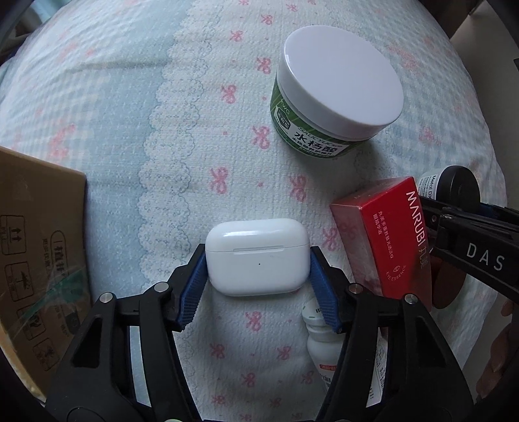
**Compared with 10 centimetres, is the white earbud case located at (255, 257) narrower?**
Yes

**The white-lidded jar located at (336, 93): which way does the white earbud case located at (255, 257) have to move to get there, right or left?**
Right

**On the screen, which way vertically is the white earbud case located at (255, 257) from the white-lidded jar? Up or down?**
Down

